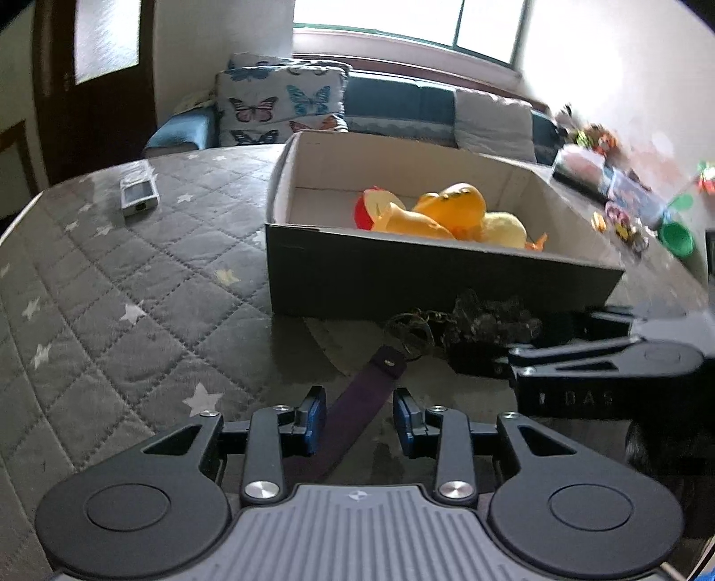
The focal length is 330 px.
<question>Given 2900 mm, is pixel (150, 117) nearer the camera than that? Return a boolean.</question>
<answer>true</answer>
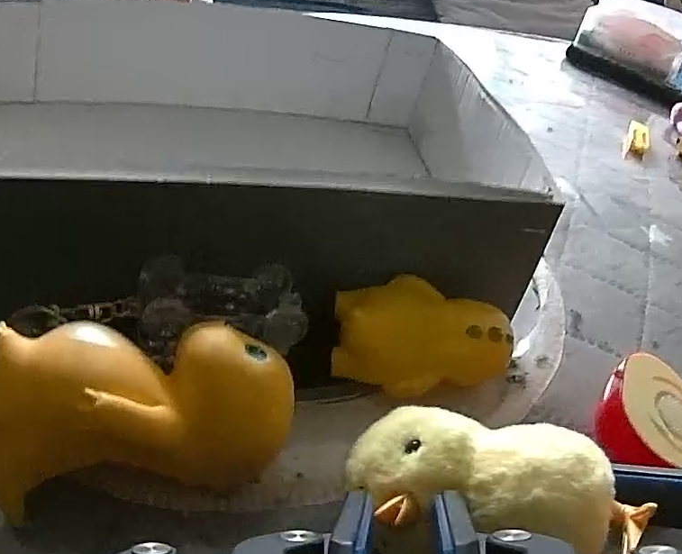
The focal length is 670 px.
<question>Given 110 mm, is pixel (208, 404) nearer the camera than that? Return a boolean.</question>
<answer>false</answer>
